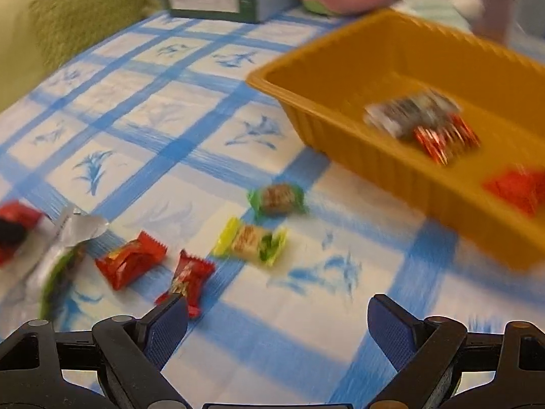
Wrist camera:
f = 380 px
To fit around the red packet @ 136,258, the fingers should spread 0.023 m.
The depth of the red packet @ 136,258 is 0.235 m.
